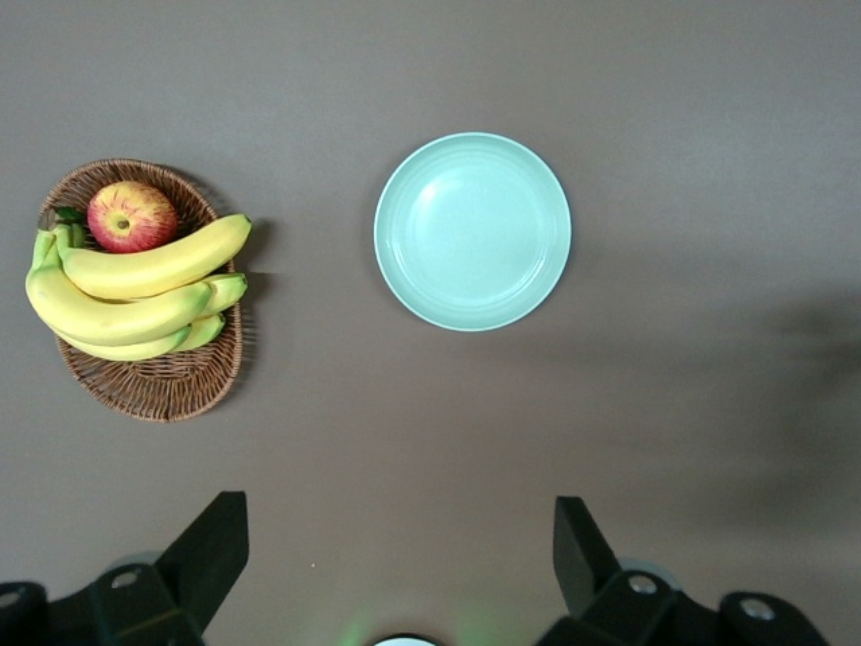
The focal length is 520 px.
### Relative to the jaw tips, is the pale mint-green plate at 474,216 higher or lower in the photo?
higher

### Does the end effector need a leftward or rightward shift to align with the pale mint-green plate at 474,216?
right

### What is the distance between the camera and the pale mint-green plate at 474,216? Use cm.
about 54 cm

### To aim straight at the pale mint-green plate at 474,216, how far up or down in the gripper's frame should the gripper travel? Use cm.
up 15 cm

